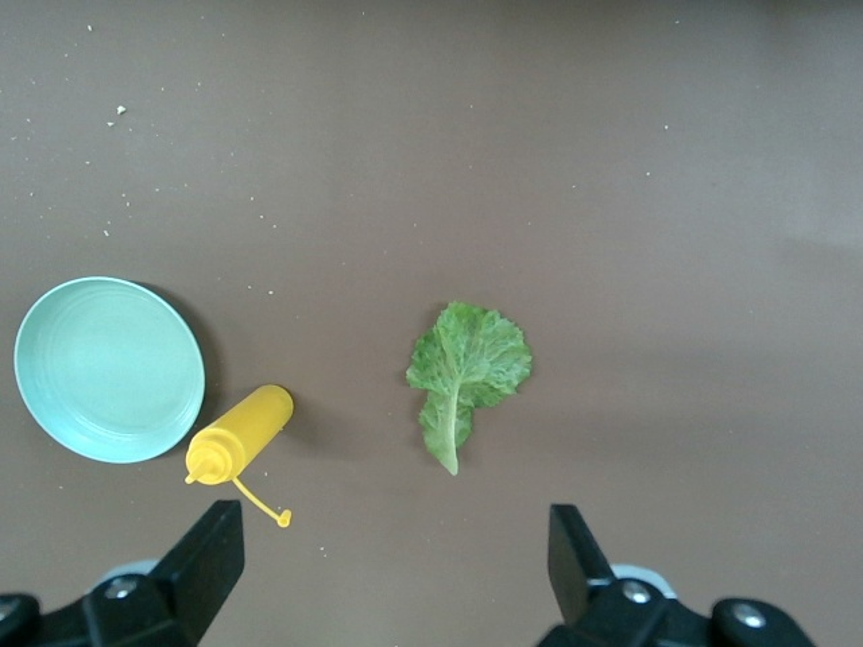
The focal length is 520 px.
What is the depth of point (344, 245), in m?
0.527
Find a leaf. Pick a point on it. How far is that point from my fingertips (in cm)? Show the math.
Where the fingertips would meet: at (400, 515), depth ≈ 16.4 cm
Leaf: at (472, 360), depth ≈ 52.5 cm
Ahead = object depth − fingertip depth = 52.5 − 16.4 = 36.1 cm
Right of the fingertips ≈ 4.9 cm
Down from the fingertips ≈ -2.5 cm
Straight-line distance = √(ahead² + right² + down²) = √(36.1² + 4.9² + (-2.5)²) = 36.5 cm
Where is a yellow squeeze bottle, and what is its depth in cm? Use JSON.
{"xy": [223, 448], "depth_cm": 41.0}
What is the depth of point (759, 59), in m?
0.486
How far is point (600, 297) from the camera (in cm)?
52.9
